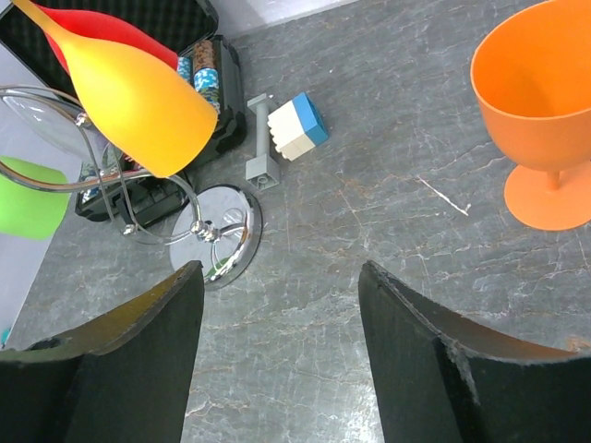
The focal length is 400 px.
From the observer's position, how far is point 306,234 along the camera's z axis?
0.46 metres

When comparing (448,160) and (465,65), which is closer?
(448,160)

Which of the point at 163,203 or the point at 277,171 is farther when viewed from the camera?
the point at 163,203

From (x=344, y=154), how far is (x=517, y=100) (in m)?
0.22

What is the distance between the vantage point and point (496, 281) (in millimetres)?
342

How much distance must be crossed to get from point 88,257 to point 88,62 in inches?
19.00

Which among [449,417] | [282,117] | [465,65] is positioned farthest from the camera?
[282,117]

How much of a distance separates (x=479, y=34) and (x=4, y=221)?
53.7 cm

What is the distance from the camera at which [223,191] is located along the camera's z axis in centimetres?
53.3

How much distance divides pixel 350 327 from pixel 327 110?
281mm

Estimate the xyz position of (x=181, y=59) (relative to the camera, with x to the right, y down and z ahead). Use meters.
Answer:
(-0.187, -0.265, 0.646)

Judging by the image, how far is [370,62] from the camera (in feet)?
1.70

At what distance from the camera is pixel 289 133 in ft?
1.63

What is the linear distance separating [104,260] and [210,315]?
270mm

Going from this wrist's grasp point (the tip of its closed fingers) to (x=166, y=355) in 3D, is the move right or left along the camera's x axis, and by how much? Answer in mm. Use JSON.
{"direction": "left", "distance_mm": 27}

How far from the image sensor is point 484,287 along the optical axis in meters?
0.34

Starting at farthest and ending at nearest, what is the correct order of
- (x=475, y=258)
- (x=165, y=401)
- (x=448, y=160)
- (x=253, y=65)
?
(x=253, y=65) > (x=448, y=160) > (x=475, y=258) > (x=165, y=401)

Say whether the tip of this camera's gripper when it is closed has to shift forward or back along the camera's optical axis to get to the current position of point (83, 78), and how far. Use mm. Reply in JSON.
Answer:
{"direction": "forward", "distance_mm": 131}

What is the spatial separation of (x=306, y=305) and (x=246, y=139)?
27.1 cm

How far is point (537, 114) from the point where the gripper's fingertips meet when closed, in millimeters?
252

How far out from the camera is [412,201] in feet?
1.35

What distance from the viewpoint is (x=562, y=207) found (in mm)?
336

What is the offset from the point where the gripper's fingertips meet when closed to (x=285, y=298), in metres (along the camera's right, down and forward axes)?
(-0.005, 0.068, 0.293)

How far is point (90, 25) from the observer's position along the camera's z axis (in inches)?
13.61

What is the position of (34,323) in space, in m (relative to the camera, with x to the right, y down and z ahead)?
(-0.459, 0.179, 0.684)

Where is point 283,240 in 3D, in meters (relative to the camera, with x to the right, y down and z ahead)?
(-0.014, 0.022, 0.475)

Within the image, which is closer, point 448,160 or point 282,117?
point 448,160
